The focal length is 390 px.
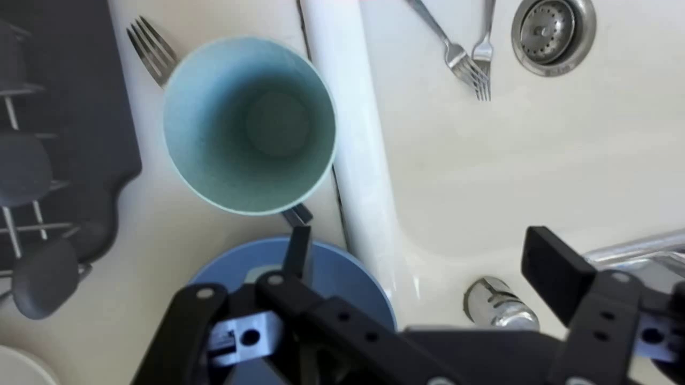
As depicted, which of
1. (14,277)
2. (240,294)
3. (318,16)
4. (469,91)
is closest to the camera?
(240,294)

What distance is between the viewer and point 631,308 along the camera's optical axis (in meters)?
0.094

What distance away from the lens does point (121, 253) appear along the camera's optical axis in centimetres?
33.3

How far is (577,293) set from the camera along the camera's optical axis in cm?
12.6

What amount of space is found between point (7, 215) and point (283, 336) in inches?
9.14

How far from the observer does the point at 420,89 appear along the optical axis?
49.9 centimetres

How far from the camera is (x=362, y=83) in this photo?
1.002 ft

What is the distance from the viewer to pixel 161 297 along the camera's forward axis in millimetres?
343

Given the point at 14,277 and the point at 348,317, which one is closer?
the point at 348,317

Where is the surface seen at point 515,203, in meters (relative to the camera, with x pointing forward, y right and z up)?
(0.520, 0.224, -0.011)

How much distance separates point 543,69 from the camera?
1.677 ft

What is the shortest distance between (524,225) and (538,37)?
0.245 meters

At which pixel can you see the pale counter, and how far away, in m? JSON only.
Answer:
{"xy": [153, 256], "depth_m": 0.335}

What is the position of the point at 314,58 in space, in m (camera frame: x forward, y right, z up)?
(0.305, -0.024, 0.106)

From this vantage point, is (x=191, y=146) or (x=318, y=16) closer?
(x=191, y=146)

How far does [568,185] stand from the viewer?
1.733ft

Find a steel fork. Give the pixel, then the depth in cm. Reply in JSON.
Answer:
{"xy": [162, 69], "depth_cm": 29.6}

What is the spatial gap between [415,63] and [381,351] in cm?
46.6

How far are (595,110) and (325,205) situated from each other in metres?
0.416
